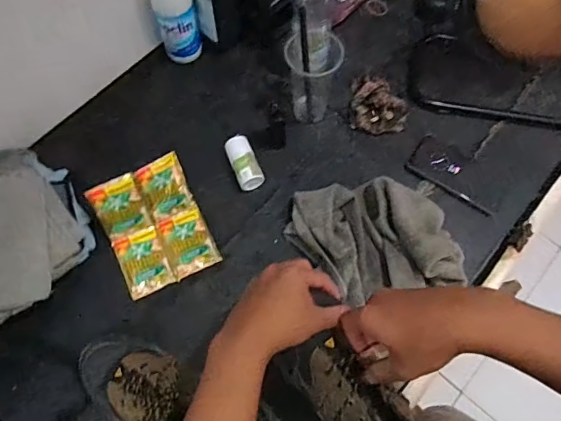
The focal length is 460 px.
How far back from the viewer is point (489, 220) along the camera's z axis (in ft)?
2.453

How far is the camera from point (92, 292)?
690 millimetres

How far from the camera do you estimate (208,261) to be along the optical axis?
2.340ft

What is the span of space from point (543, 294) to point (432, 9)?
40.27 inches

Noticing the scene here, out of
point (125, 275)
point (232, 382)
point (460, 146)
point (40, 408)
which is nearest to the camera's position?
point (232, 382)

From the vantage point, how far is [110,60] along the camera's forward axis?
818 mm

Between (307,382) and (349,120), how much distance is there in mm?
470

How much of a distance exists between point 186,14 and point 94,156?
30.2cm

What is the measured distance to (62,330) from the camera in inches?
25.99

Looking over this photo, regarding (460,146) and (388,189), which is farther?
(460,146)

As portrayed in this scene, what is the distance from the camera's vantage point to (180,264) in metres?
0.713

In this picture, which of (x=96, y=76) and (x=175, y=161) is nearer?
(x=175, y=161)

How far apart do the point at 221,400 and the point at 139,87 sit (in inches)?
24.70

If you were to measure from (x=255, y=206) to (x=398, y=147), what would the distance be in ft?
0.882

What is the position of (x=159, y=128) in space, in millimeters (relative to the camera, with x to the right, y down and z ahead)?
(-225, -152, 843)

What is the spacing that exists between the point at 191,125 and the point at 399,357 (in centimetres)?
58.9

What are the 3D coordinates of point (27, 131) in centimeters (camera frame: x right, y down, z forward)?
(-42.7, -13.2, 76.3)

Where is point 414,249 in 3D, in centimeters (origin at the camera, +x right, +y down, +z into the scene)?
(19.2, 5.6, 65.2)

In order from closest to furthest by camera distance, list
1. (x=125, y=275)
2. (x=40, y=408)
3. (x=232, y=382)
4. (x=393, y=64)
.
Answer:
(x=232, y=382)
(x=40, y=408)
(x=125, y=275)
(x=393, y=64)

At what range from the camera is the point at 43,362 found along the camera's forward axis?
2.108ft

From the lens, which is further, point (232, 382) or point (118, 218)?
point (118, 218)

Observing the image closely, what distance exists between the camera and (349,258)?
26.04 inches

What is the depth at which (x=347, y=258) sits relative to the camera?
66.1cm
